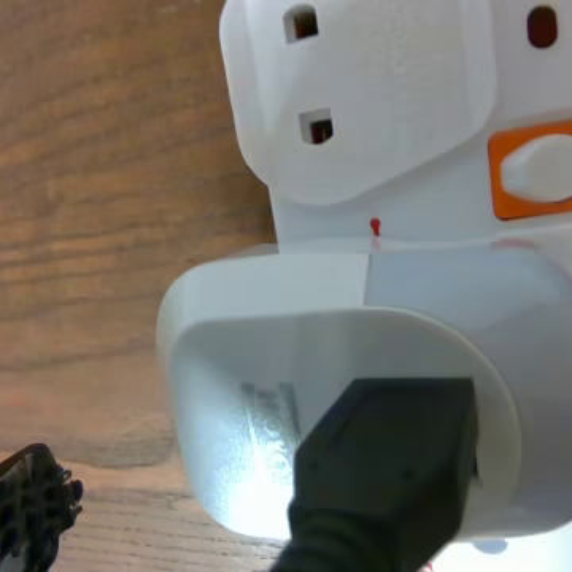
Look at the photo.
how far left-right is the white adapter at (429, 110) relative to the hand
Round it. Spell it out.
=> Right by one inch
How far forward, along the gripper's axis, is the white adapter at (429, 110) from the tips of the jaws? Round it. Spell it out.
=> One inch
